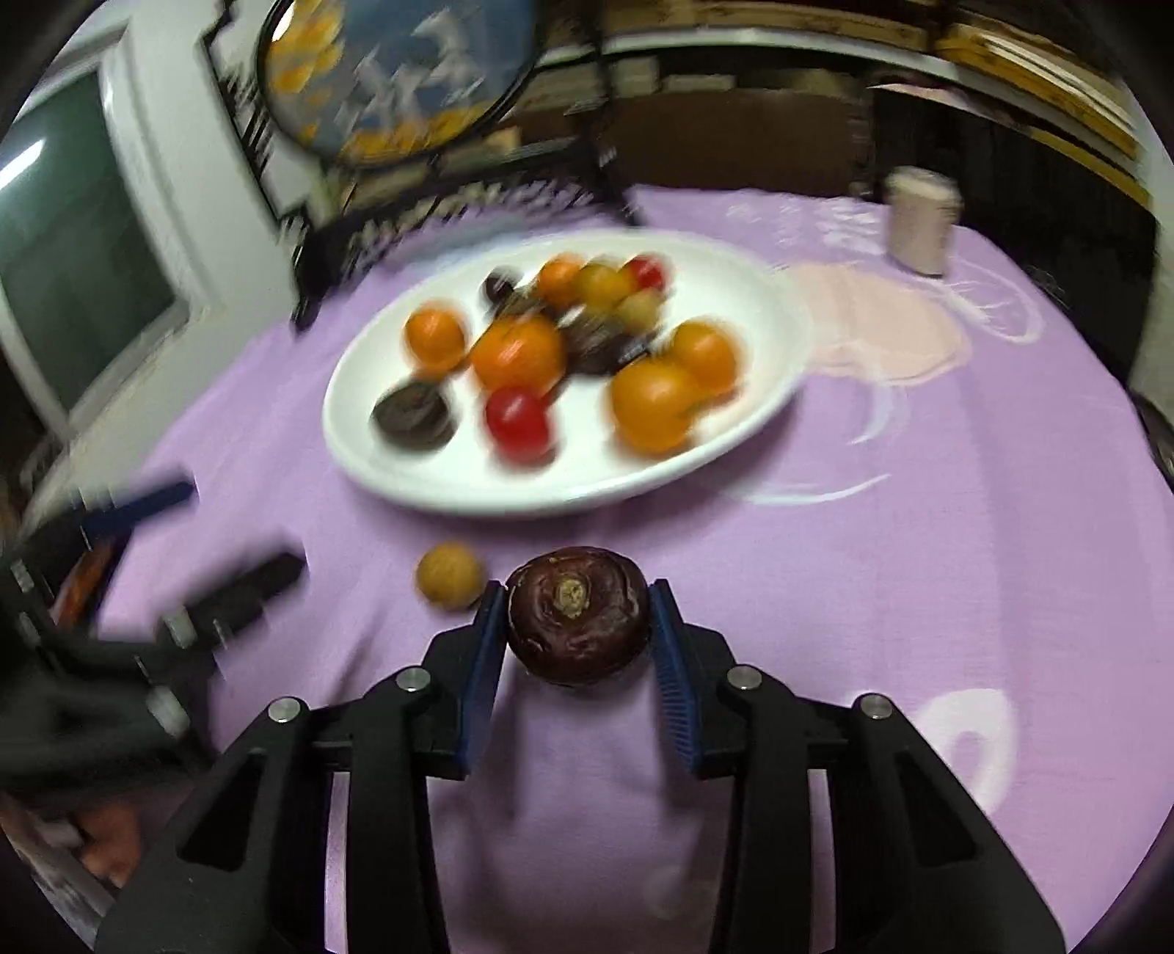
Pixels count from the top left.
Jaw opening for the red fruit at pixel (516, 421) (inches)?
0.9 inches.
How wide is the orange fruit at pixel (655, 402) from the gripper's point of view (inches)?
1.3 inches.
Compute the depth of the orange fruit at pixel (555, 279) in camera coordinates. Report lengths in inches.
10.3 inches.
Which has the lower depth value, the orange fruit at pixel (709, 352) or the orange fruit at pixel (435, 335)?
The orange fruit at pixel (709, 352).
